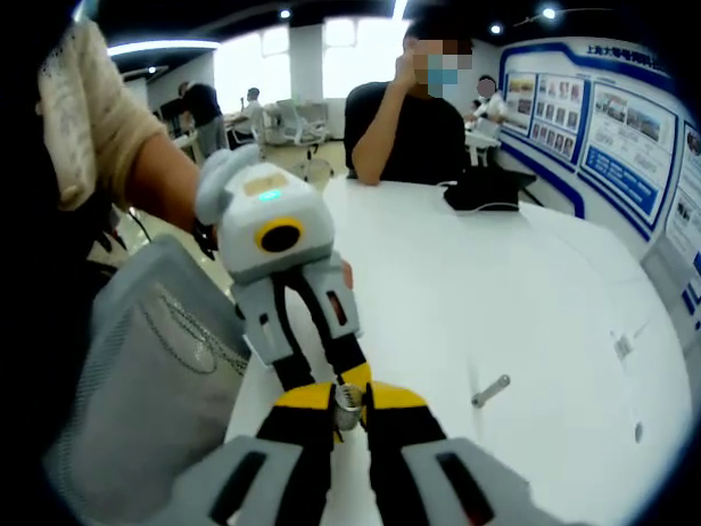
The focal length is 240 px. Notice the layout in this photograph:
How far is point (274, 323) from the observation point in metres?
0.15

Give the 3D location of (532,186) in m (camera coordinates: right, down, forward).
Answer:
(2.576, -1.119, 2.552)

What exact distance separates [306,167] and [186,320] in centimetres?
297.0

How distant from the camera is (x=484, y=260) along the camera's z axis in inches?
14.36

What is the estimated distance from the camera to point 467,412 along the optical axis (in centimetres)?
18.4

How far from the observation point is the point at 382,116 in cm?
47.2

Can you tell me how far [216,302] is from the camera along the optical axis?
0.22 meters

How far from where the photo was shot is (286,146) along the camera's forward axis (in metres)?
4.08

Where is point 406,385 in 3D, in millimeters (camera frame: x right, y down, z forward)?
(57, 124, 215)

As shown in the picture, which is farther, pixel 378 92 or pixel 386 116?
pixel 378 92

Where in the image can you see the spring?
(346, 407)

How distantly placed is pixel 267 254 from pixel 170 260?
0.13 m

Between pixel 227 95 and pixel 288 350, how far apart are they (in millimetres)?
5246

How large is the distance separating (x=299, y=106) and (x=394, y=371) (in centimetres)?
477.9

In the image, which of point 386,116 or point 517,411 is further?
point 386,116

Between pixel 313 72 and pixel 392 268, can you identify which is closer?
pixel 392 268

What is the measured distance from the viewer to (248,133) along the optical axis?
10.183 ft

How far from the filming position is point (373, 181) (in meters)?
0.58
